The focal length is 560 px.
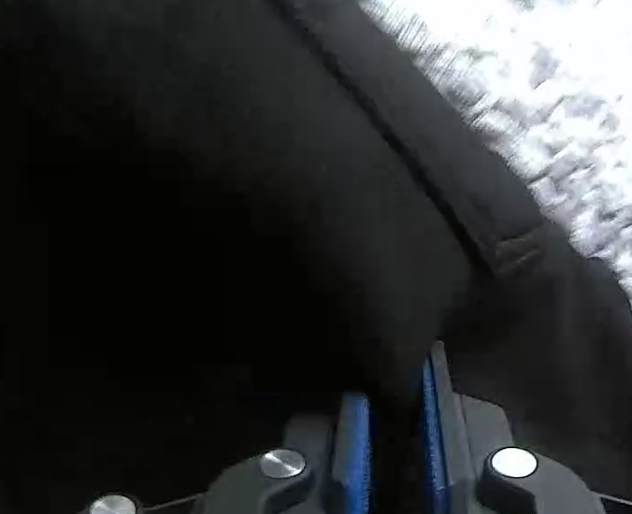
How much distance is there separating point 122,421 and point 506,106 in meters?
0.214

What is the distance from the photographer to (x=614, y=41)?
333 mm

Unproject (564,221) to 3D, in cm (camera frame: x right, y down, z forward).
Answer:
(11.6, -1.6, 23.9)

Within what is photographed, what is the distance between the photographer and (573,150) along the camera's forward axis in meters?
0.259

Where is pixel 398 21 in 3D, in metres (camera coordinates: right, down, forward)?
(0.036, -0.109, 0.239)

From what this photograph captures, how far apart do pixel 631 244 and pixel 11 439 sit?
28.7 centimetres

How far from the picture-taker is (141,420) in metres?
0.144

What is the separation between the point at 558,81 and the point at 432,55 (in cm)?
8.9

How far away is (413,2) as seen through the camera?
0.248 m

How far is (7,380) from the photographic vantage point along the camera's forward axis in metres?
0.136

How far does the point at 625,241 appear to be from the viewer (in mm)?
256

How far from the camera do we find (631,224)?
0.864 ft

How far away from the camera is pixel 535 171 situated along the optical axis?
9.50 inches

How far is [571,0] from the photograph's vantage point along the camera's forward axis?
32.2 centimetres

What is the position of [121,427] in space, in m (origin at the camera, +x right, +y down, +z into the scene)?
(-0.055, 0.047, 0.142)
